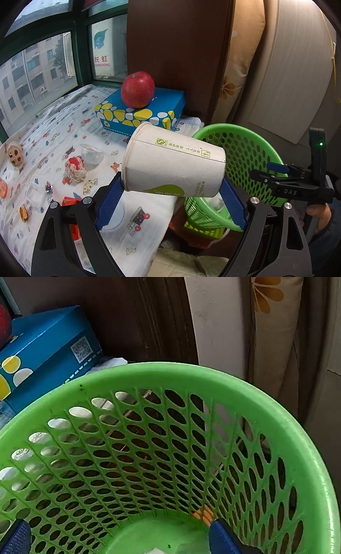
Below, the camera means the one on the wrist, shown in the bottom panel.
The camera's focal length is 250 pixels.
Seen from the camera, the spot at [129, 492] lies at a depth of 13 in.
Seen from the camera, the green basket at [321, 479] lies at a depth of 5 in.
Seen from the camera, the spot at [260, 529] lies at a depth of 8 in.
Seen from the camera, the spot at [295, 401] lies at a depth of 29 in.
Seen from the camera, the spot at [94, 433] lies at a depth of 10 in.
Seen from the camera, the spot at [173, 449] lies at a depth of 11 in.
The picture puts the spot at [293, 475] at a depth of 6 in.
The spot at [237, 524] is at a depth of 10 in.
